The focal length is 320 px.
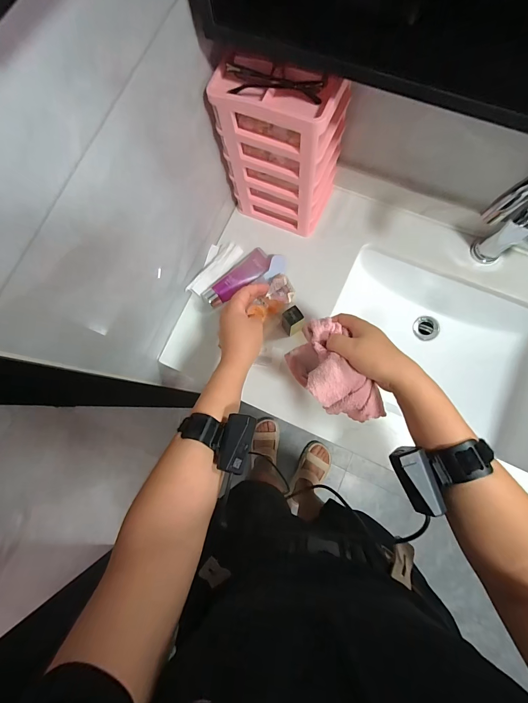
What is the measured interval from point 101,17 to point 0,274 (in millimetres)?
232

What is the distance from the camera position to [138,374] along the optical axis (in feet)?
1.92

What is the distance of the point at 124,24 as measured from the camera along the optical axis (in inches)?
11.35

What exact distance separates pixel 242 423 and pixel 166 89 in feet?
1.32

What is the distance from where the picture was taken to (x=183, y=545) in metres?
0.32

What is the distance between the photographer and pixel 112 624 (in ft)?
0.78

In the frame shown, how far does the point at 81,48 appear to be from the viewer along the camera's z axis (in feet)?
0.86

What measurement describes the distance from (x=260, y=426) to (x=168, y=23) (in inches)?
47.94

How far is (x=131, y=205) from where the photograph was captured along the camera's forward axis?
39.3 centimetres

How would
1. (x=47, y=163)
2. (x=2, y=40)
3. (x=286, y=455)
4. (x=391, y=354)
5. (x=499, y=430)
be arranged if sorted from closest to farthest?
(x=2, y=40) → (x=47, y=163) → (x=391, y=354) → (x=499, y=430) → (x=286, y=455)

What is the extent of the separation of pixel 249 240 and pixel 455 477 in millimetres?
543

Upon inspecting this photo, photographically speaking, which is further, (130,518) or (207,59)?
(207,59)

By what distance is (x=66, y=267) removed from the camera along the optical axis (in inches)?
13.39

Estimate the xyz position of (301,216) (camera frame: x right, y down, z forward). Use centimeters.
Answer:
(6.9, -24.7, 58.1)

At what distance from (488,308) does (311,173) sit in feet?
1.77

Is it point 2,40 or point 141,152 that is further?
point 141,152

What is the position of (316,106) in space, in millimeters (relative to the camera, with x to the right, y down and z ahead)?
(67, -312, 404)

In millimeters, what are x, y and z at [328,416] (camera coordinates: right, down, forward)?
(121, 122, 592)

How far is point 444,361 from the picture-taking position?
2.638 feet

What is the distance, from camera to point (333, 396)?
0.42 m

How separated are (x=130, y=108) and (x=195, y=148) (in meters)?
0.15

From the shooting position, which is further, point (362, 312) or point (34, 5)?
point (362, 312)

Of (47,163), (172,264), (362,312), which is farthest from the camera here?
(362,312)
